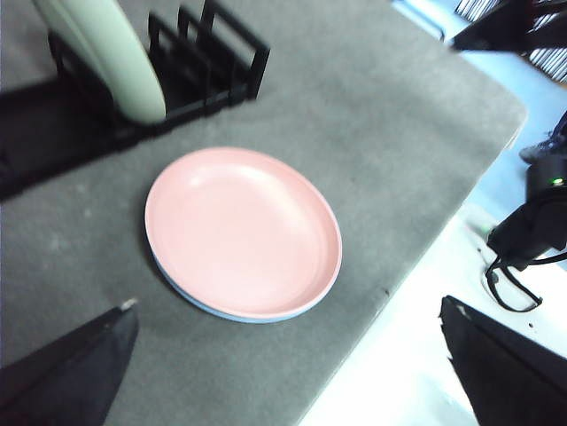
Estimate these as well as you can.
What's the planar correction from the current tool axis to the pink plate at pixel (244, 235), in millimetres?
Left: 50mm and down: 101mm.
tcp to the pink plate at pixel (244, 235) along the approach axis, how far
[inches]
About 11.4in.
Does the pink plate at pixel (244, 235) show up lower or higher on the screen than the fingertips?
Higher.
